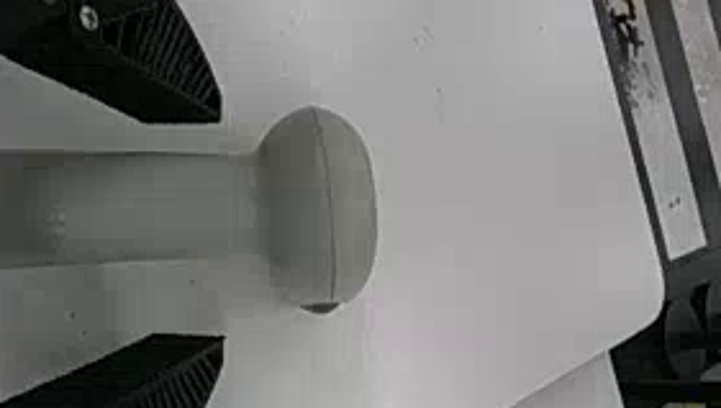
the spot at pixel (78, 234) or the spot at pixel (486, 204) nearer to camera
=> The spot at pixel (78, 234) is closer to the camera.
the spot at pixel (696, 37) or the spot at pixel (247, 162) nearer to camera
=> The spot at pixel (247, 162) is closer to the camera.
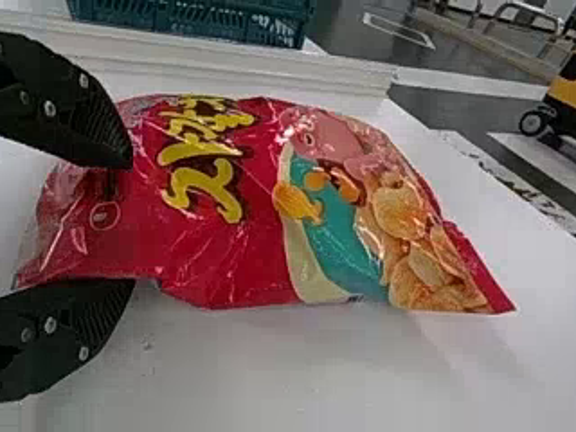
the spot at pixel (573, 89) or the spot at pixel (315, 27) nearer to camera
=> The spot at pixel (573, 89) is closer to the camera.
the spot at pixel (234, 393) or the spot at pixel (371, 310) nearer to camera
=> The spot at pixel (234, 393) is closer to the camera.
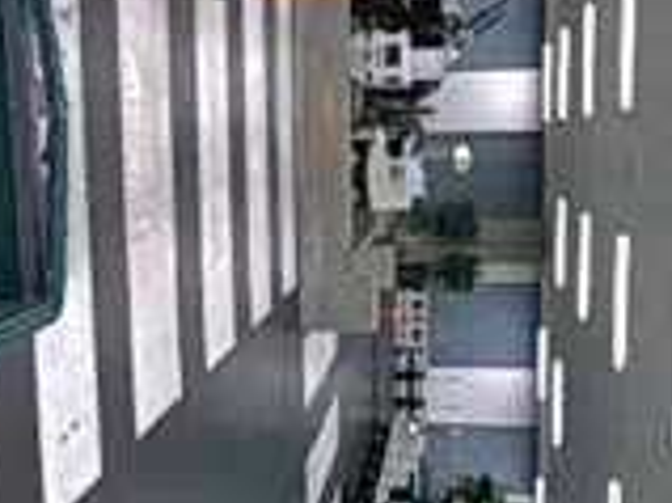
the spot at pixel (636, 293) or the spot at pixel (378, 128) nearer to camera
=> The spot at pixel (636, 293) is closer to the camera.
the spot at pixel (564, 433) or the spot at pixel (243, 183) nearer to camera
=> The spot at pixel (243, 183) is closer to the camera.
